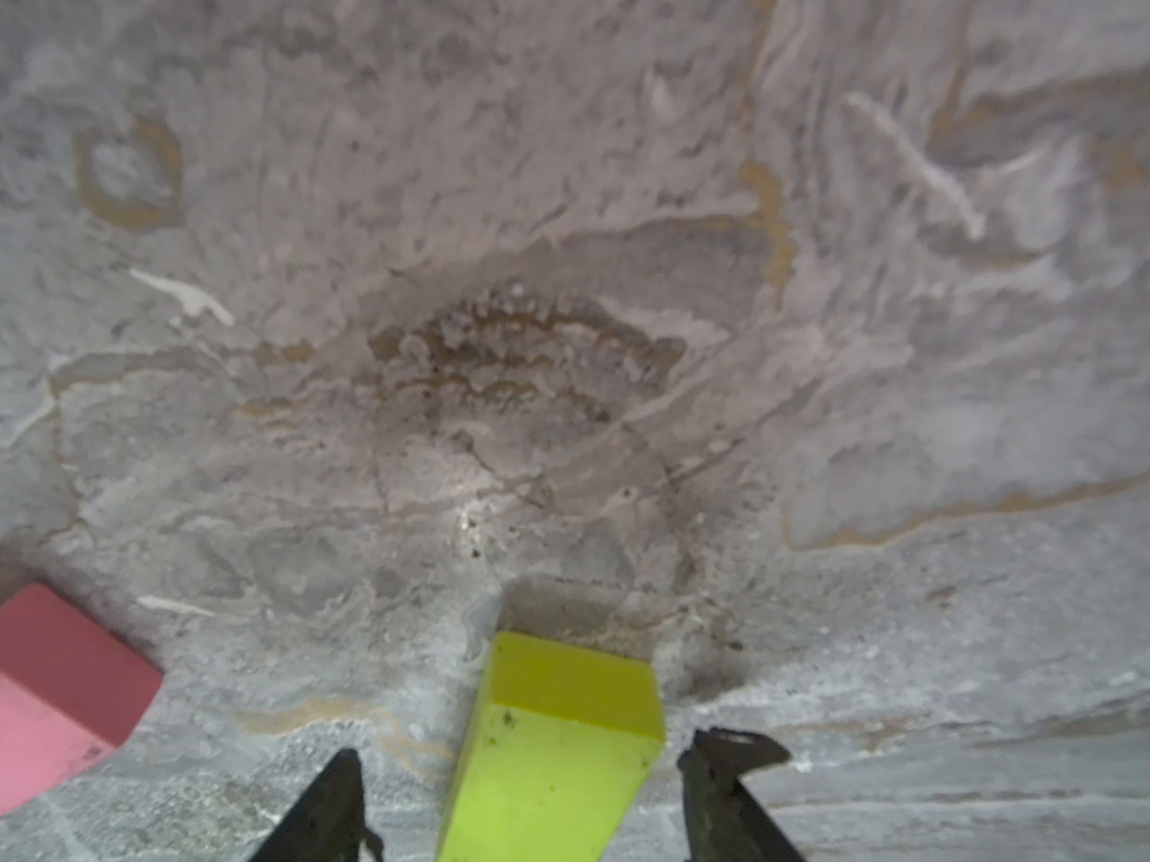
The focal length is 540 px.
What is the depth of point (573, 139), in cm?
6.0
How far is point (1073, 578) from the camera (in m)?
0.085
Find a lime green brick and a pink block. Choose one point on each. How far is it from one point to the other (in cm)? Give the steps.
Lime green brick: pixel (567, 732), depth ≈ 8.5 cm
Pink block: pixel (29, 702), depth ≈ 8.7 cm
Offset in the image plane ≈ 8.6 cm
Depth offset = 8.7 - 8.5 = 0.2 cm
Total distance = sqrt(offset in the image plane^2 + depth offset^2) = sqrt(8.6^2 + 0.2^2) = 8.6 cm
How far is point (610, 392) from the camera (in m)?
0.073
